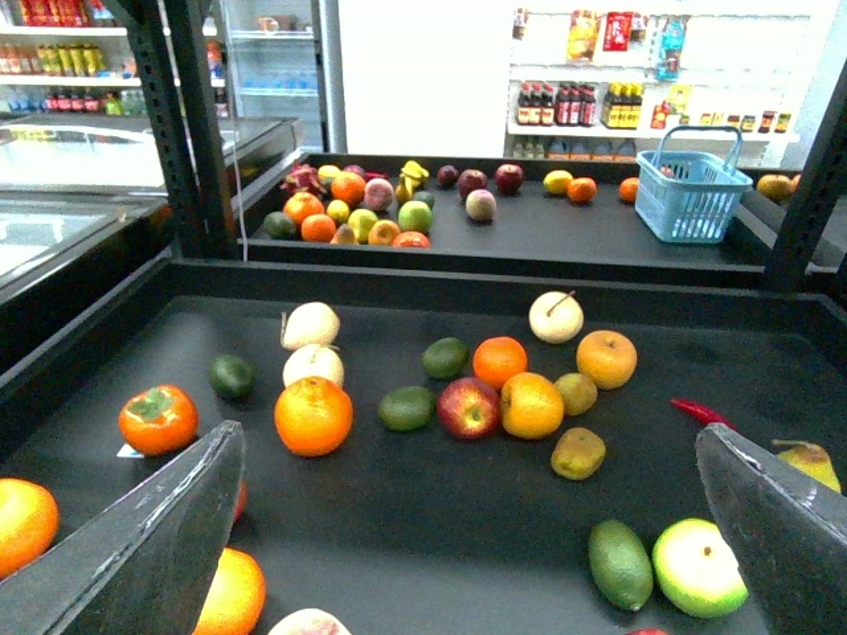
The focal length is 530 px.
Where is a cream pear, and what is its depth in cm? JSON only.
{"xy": [556, 315], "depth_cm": 87.3}
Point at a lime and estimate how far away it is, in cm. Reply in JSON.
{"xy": [618, 562], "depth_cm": 49.7}
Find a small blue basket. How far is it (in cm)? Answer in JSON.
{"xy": [692, 191], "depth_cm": 128.7}
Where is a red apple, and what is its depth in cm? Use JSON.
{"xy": [469, 406], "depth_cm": 67.0}
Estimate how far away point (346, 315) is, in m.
0.97
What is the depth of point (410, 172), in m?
1.76
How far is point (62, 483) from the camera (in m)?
0.63
